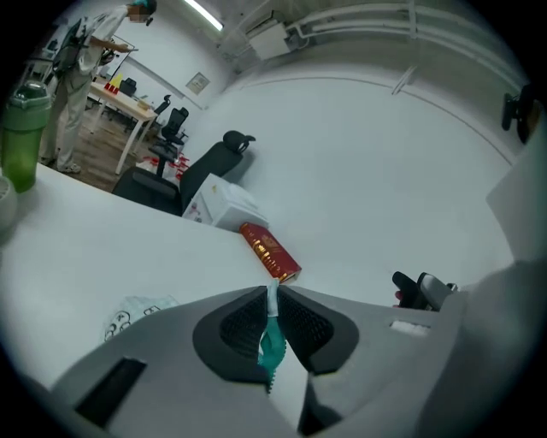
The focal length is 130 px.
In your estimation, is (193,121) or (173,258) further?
(193,121)

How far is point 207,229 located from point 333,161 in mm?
662

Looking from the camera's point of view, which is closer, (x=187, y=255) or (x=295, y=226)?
(x=187, y=255)

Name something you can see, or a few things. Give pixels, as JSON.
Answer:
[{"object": "pouch", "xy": [272, 343]}]

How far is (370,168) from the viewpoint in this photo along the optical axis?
50.0cm

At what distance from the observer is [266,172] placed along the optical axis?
2.716ft

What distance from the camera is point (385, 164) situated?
1.528ft

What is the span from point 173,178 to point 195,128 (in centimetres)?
264.4

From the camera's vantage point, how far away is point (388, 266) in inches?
15.09

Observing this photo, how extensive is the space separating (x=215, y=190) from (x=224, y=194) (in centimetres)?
7.5

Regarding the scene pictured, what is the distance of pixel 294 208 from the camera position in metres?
0.66

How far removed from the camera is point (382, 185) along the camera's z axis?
460 mm

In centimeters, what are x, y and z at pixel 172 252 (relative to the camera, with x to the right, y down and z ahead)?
(-20.5, 6.5, 22.3)

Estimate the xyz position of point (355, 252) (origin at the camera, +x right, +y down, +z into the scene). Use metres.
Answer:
(0.332, 0.129, 0.464)

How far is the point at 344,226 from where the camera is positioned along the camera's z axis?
0.51m

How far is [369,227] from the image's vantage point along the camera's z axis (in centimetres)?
45.7

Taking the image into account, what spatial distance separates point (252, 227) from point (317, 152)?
553 mm

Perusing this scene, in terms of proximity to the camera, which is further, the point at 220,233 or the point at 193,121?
the point at 193,121
